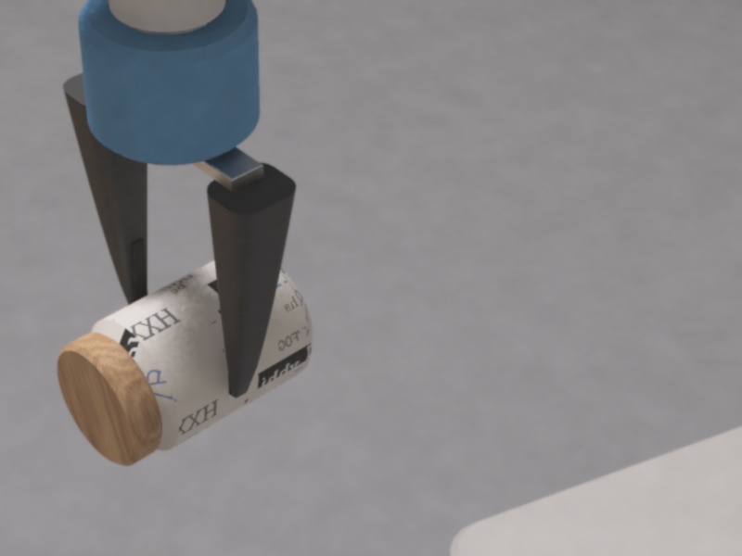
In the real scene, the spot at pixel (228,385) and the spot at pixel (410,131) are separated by 2.0 metres, point to point.
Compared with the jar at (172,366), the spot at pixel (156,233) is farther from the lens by 1.8 metres.
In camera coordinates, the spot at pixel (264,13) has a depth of 3.0 metres.
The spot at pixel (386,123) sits 2.7 metres from the camera.
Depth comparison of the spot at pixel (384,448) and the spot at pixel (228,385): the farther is the spot at pixel (384,448).
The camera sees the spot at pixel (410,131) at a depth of 2.7 metres.
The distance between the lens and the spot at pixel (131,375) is 0.7 metres.
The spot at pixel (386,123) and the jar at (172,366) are 2.1 metres apart.
